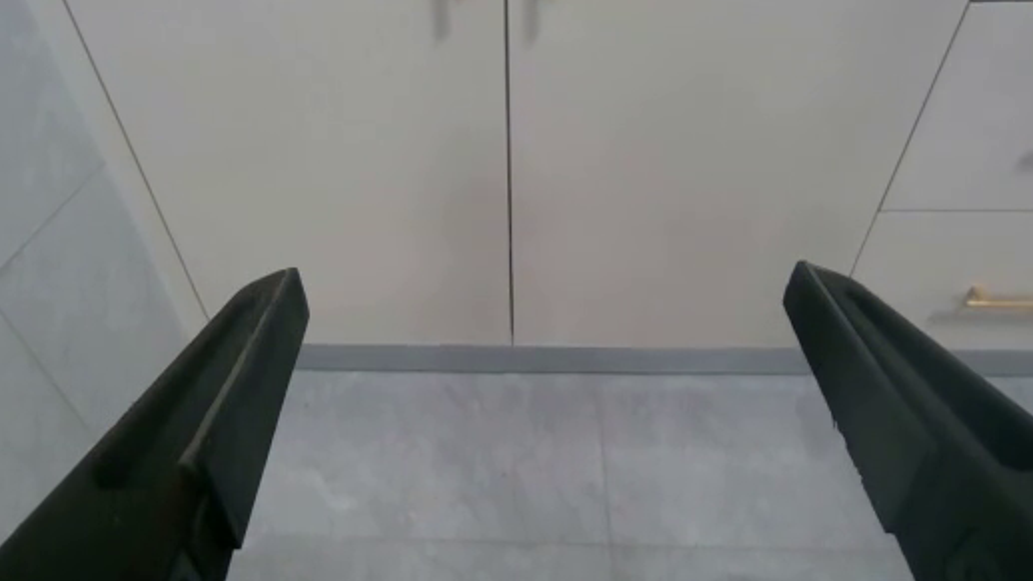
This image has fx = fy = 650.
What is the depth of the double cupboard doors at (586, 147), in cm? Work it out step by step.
Physical size ≈ 83.4 cm
Endpoints: (132, 147), (902, 147)
Size in the image = 902 − 132 = 770 px
Distance = focal length × physical size / size in the image = 650 × 83.4 / 770 = 70.4 cm
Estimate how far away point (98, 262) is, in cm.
70.4
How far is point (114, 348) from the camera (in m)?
0.73
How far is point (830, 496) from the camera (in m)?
0.86
